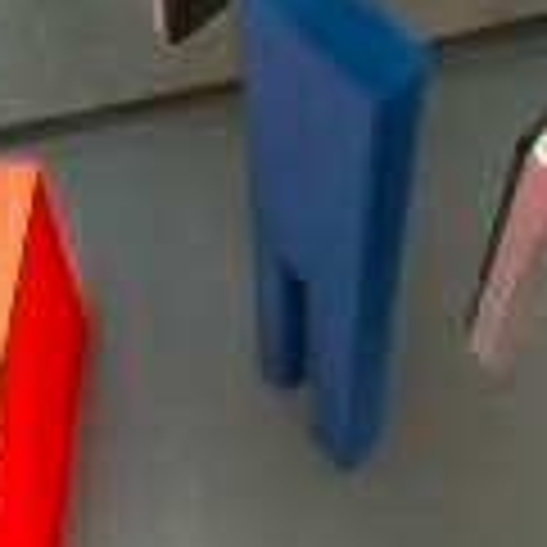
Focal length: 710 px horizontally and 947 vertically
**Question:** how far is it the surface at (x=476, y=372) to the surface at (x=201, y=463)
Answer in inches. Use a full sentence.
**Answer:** The estimated distance from the surface at (x=201, y=463) to the surface at (x=476, y=372) is 3.2in.

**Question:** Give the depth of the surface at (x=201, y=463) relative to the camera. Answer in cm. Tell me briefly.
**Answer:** From the lens, the surface at (x=201, y=463) is about 19.6cm away.

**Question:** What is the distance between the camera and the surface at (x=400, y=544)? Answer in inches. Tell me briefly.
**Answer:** The surface at (x=400, y=544) lies at roughly 7.2in from the camera.

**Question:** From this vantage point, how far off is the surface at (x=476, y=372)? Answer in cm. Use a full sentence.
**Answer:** The surface at (x=476, y=372) has a depth from the camera of 20.6cm.

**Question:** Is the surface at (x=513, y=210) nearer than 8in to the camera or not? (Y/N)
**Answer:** Y.

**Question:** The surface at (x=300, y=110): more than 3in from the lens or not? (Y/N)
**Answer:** Y.

